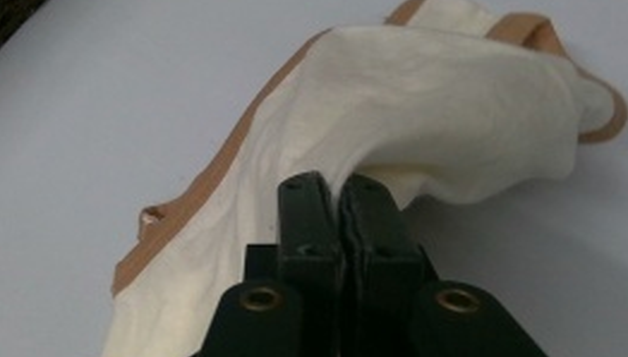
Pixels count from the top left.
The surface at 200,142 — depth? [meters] Estimated at 0.240 meters.
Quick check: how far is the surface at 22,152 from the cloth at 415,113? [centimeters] About 22.8 centimeters, straight-line.
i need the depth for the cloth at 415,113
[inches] The cloth at 415,113 sits about 4.9 inches away.
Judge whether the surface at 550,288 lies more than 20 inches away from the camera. no
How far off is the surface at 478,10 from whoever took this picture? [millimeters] It's roughly 203 millimeters from the lens.
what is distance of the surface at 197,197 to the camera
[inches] Approximately 8.0 inches.
